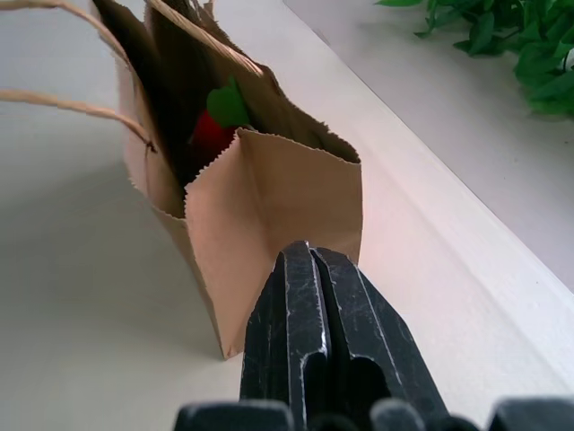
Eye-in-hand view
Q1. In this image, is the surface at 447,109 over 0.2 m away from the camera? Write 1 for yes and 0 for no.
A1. 1

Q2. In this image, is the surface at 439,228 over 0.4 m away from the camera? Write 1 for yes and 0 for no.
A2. 0

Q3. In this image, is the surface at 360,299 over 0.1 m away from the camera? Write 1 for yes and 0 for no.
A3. 0

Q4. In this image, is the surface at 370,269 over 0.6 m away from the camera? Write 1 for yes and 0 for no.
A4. 0

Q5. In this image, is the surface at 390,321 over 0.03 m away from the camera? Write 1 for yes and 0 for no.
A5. 1

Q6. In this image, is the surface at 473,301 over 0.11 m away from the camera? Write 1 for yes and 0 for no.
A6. 1

